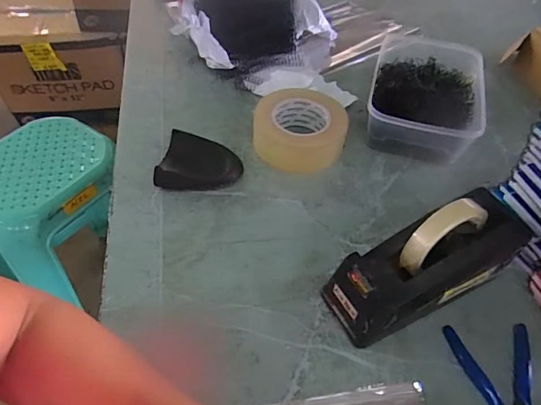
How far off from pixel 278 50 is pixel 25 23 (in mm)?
1406

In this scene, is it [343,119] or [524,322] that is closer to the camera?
[524,322]

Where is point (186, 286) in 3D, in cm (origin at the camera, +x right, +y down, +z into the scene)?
(-9.6, 9.6, 48.1)

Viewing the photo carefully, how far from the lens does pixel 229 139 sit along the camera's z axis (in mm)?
643

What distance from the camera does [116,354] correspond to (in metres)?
0.27

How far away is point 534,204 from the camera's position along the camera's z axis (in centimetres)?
51.0

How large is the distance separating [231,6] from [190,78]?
14.8 cm

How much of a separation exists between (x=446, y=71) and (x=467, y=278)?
392 mm

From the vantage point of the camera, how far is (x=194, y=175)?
1.855 feet

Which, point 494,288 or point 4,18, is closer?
point 494,288

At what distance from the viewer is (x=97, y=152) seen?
0.98 meters

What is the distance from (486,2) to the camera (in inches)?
50.91

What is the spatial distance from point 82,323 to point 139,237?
0.24 m

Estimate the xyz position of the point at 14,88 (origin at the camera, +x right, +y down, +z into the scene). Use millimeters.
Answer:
(-1005, -448, 1691)

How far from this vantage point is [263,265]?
0.51 metres

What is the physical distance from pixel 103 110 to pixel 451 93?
1453mm

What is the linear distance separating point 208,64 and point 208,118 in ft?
0.42

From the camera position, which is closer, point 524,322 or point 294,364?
point 294,364

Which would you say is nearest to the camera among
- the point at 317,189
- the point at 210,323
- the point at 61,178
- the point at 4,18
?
the point at 210,323

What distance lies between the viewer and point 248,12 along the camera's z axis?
801 millimetres

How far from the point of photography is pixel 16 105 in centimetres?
175.2

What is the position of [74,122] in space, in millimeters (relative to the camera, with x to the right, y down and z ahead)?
(-477, -195, 1047)

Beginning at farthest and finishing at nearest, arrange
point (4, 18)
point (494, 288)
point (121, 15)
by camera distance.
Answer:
point (4, 18) > point (121, 15) > point (494, 288)
